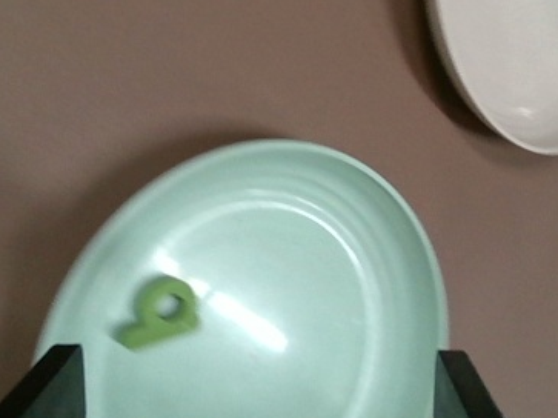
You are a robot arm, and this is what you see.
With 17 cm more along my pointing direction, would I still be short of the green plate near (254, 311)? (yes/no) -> no
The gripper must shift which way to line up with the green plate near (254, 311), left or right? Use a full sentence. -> Relative to the gripper, the green plate near (254, 311) is on the left.
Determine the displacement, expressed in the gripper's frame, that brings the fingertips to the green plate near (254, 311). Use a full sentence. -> You'd move 1.0 cm to the left, 2.1 cm down and 10.9 cm forward.
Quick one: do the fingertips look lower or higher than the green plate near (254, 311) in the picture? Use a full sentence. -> The fingertips are lower in the picture.
